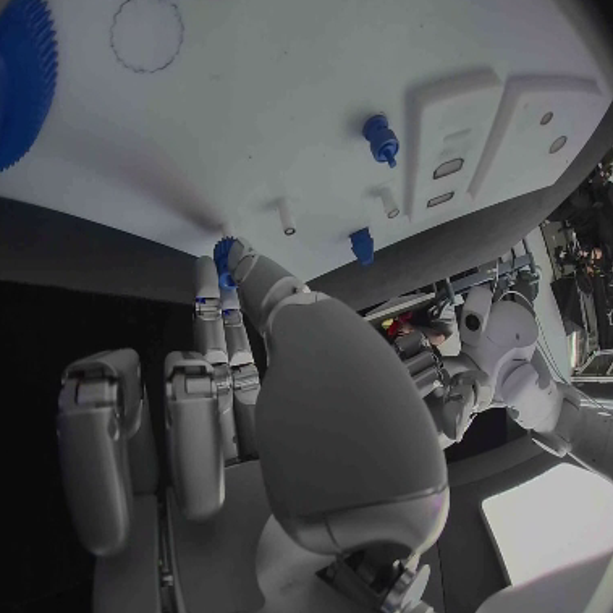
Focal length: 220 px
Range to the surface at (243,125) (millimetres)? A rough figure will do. It's 79 millimeters away.
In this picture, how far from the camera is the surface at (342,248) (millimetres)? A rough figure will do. Roughly 223 millimeters from the viewpoint.
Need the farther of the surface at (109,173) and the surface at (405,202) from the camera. It's the surface at (405,202).
